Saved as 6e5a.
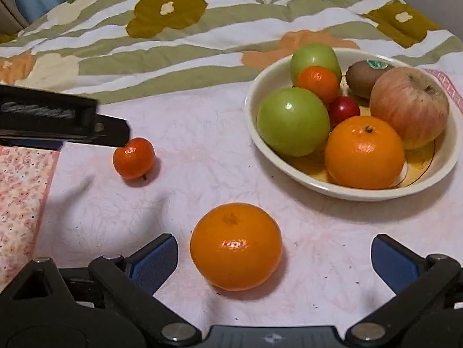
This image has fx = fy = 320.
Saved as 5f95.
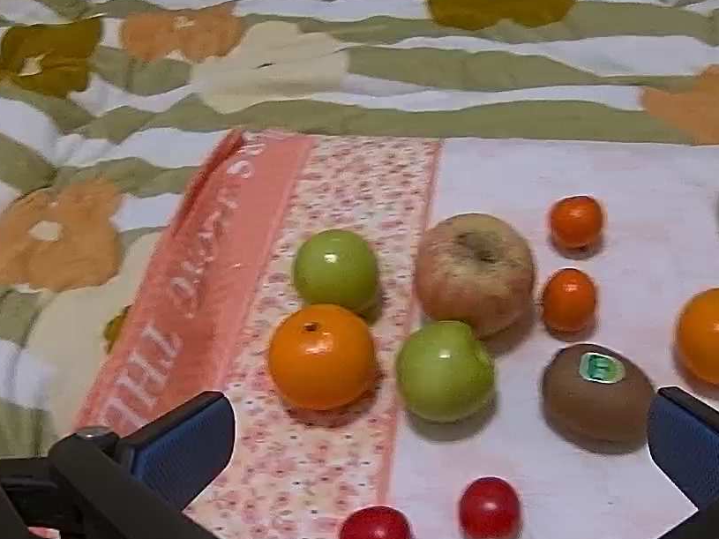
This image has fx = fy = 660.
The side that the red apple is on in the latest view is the right.
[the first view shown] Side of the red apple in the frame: right.
